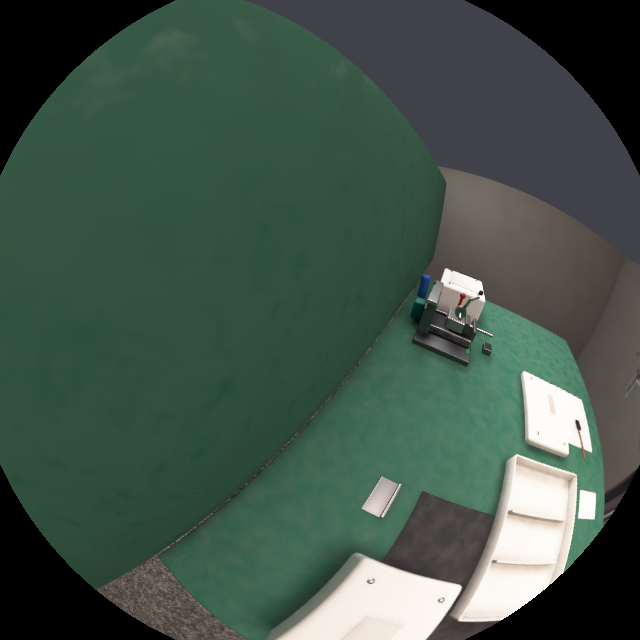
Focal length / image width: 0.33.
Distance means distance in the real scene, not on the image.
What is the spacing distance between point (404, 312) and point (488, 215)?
2.239 m

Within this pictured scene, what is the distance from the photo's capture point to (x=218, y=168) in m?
0.136

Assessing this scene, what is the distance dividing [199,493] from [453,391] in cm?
79.0

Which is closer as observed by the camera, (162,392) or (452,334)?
(162,392)

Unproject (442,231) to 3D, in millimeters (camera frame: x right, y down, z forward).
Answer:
(1632, -1179, 2323)

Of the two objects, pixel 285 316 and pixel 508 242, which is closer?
pixel 285 316

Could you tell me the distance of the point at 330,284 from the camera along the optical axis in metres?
0.371

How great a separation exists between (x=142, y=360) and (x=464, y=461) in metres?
0.727

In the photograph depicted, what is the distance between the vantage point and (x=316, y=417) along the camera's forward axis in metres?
0.560

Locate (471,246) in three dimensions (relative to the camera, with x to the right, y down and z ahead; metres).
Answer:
(1.983, -0.962, 2.159)

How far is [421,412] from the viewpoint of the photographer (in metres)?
0.563

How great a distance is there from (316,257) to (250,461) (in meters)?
0.424

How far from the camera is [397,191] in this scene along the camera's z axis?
0.483m

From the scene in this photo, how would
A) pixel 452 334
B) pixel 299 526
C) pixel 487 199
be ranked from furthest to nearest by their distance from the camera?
pixel 487 199 → pixel 452 334 → pixel 299 526

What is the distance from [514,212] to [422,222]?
2.161 meters

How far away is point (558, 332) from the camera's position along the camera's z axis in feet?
5.362

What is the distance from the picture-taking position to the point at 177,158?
10.3 cm

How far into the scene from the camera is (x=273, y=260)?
0.239 m

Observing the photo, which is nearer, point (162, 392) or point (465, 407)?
point (162, 392)

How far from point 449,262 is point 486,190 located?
1.152 metres

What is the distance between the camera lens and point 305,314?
0.340m

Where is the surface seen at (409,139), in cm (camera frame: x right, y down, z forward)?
(27.1, -54.6, 43.4)

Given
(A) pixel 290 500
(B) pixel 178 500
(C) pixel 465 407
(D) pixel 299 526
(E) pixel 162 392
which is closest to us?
(E) pixel 162 392
